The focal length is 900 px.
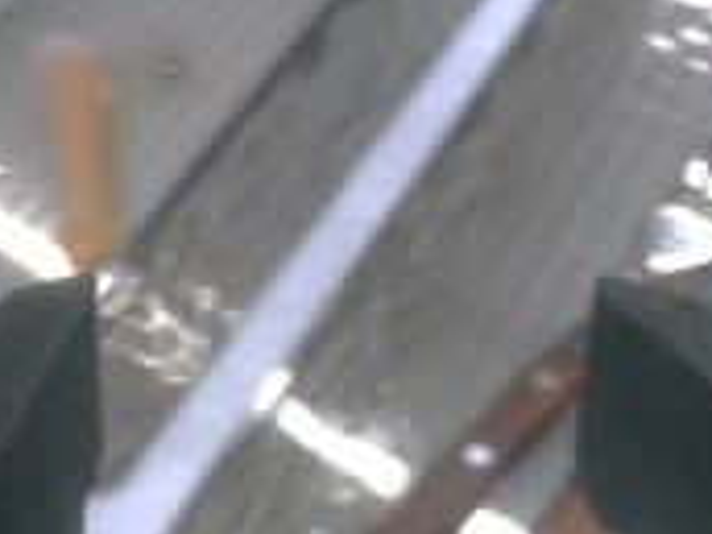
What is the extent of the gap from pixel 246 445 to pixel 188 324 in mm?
66

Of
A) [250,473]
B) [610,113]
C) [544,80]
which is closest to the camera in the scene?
[250,473]

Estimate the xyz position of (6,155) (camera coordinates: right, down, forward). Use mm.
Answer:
(-116, -37, 288)

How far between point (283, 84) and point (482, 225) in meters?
0.084

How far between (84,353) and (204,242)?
4.95 inches

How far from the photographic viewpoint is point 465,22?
1.008 ft

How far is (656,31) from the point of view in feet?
0.998

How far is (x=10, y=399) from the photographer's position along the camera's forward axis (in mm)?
70

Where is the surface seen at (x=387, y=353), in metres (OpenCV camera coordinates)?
(0.008, 0.024, 0.254)

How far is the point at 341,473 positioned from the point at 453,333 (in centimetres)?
5.1

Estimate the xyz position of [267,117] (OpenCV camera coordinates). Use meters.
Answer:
(-0.021, -0.035, 0.211)

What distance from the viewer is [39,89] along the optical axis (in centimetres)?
30.0

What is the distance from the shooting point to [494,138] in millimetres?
230

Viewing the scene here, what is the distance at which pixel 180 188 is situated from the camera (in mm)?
191

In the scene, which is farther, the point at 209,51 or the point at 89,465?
the point at 209,51

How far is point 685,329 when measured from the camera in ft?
0.294

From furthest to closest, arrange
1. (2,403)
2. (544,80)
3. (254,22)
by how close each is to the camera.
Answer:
(254,22)
(544,80)
(2,403)

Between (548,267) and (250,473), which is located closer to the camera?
(250,473)

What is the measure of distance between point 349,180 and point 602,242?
7.6 centimetres

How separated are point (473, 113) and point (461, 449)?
8.3 cm

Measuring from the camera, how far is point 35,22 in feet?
1.031

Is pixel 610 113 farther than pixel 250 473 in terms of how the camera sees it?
Yes

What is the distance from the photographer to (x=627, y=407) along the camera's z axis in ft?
0.307
